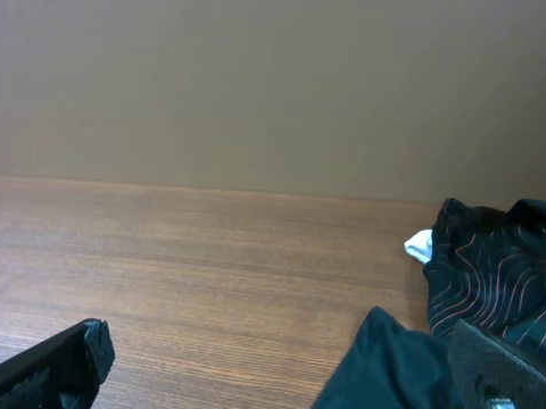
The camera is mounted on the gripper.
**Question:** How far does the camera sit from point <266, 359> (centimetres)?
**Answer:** 32.5

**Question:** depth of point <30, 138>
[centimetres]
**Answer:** 68.8

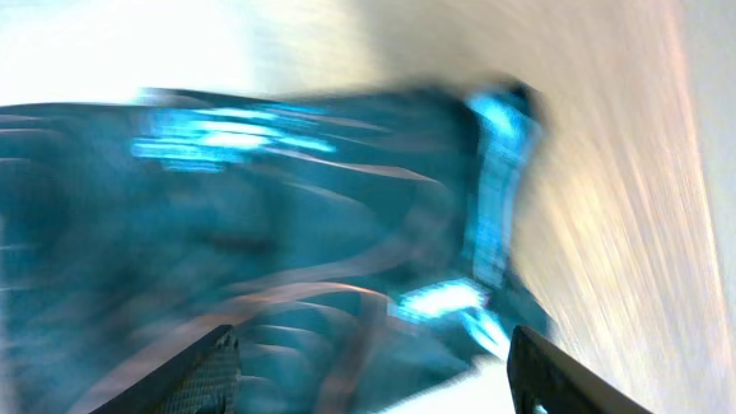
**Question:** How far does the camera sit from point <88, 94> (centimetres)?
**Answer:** 16.1

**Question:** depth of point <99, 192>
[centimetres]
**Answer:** 16.7

